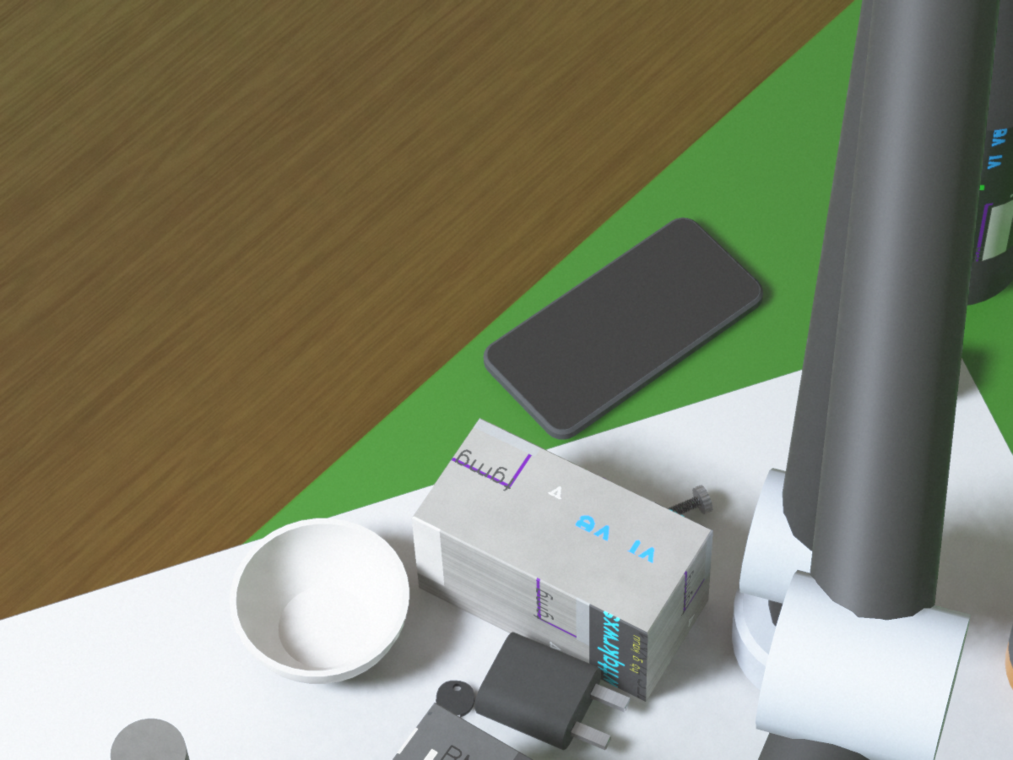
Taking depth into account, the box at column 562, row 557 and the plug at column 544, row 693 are 0.07 m apart.
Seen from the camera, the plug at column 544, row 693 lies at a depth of 1.41 m.
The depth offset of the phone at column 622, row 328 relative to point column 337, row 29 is -0.39 m.
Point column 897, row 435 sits 1.06 m from the camera.
